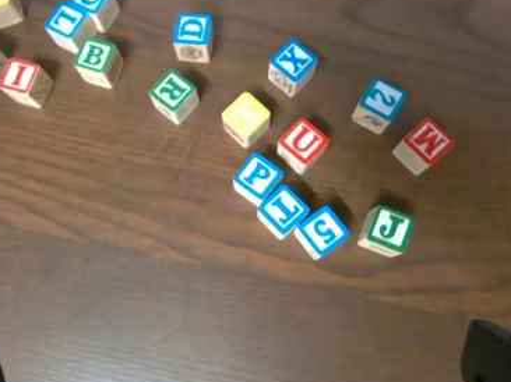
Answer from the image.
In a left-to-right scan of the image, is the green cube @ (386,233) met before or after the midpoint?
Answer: After
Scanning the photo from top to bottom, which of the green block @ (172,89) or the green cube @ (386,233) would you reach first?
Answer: The green block
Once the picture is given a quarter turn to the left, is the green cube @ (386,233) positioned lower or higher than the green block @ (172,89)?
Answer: Higher
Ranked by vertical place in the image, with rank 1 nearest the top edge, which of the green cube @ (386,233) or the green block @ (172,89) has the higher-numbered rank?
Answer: The green cube
